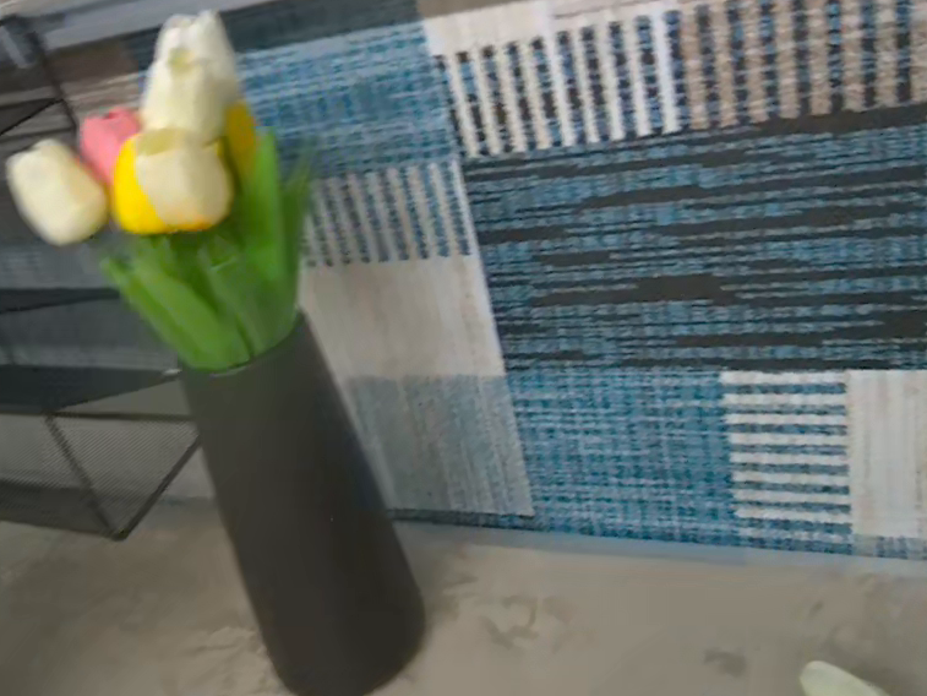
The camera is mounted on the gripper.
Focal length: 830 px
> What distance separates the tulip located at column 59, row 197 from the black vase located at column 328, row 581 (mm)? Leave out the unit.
236
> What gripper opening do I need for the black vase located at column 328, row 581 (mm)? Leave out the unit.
84
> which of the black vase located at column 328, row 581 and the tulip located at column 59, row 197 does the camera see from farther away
black vase
